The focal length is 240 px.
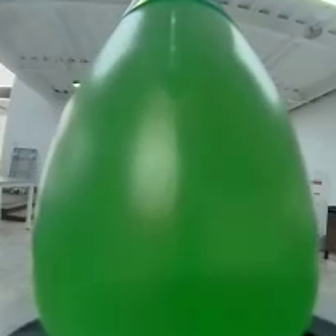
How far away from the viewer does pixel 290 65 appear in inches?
139.15

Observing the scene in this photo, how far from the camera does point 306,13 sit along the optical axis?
7.451ft

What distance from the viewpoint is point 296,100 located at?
4540 millimetres

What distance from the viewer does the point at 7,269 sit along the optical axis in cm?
210.3

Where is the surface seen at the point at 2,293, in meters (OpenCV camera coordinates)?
(-1.345, 1.032, 1.654)

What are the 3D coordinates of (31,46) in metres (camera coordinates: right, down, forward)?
(-2.388, -2.097, 3.615)

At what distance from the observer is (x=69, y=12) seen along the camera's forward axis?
2706mm

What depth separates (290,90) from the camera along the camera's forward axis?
14.850 feet

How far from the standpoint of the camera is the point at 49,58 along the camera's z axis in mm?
4103

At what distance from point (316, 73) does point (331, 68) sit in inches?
12.50

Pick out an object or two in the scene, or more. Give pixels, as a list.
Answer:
- bottle (177,259)

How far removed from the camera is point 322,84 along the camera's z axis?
3.809 meters
